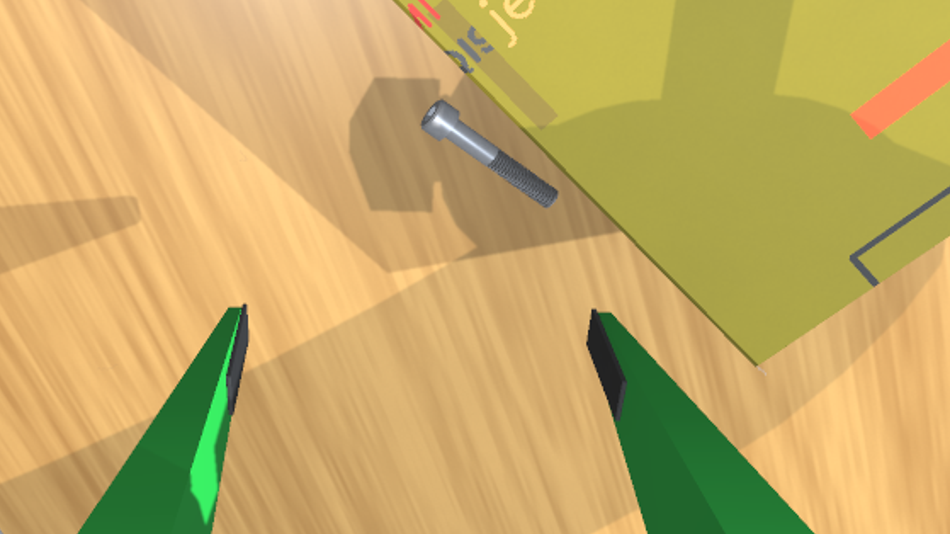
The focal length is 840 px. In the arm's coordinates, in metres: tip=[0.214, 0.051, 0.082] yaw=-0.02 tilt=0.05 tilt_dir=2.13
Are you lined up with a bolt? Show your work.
Bolt: at (485, 152)
Where the gripper would land: (409, 143)
Error right in the picture ≈ 0.019 m
Error up in the picture ≈ 0.001 m
Picture right, in the arm's axes = (cos(yaw), sin(yaw)) = (cos(-0.02), sin(-0.02)) = (1.000, -0.020)
Picture up, in the arm's axes = (-sin(yaw), cos(yaw)) = (0.020, 1.000)
Move = error right × picture right + error up × picture up = 0.019 × (1.000, -0.020) + 0.001 × (0.020, 1.000) = (0.019, 0.001) m
Goal = tip + move = (0.214, 0.051) + (0.019, 0.001) = (0.233, 0.052) m
Length of the move = √(0.019² + 0.001²) = 0.019 m
Lined up (within 0.02 m)? 0.019 < 0.02, so yes
